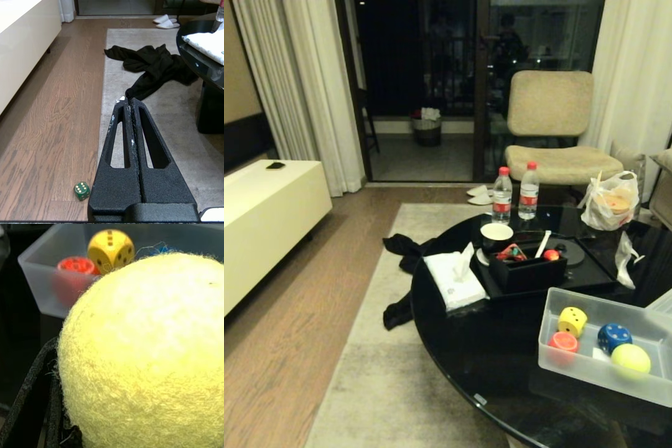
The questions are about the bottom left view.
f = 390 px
the surface at (50, 277) or the surface at (155, 227) nearer camera = surface at (50, 277)
lens-to-surface at (40, 313) distance (cm) = 50.4
camera range to the surface at (183, 232) (cm) = 52.0
the surface at (92, 264) → the surface at (50, 277) length (cm) = 6.1
distance from camera to the surface at (15, 315) (cm) = 50.5
